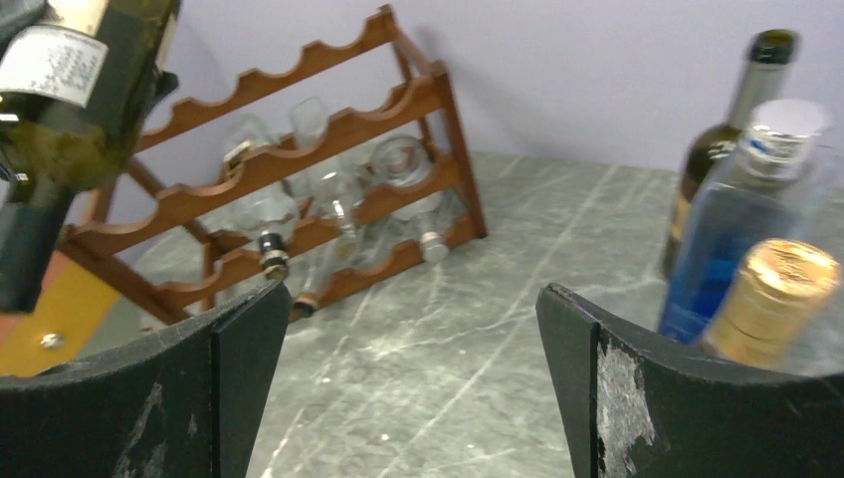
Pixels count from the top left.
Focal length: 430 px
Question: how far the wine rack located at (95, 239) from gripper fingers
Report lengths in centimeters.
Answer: 43.9 centimeters

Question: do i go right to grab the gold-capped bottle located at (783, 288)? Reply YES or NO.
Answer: YES

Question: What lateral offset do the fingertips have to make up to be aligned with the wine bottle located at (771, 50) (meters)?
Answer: 0.242 meters to the right

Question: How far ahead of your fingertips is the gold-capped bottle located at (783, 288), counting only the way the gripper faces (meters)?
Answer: 0.008 meters

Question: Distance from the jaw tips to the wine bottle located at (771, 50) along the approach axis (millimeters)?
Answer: 208 millimeters

